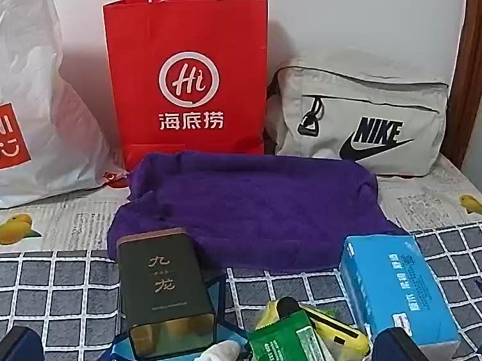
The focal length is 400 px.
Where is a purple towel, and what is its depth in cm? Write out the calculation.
Pixel: (277, 214)
Edge pixels: (126, 203), (390, 221)
Size in the image = √((390 - 126)² + (221 - 203)²) = 265 px
Real size ≈ 34.6 cm
Distance from the camera = focal length × real size / size in the image = 400 × 34.6 / 265 = 52.2 cm
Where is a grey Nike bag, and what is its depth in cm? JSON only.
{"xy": [366, 109], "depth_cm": 58.6}
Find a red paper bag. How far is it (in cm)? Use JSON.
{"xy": [188, 63], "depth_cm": 52.5}
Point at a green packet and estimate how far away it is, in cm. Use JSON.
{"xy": [288, 349], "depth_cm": 31.0}
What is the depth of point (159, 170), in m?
0.603
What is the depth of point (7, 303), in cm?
40.5
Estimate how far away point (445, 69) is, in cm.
71.8
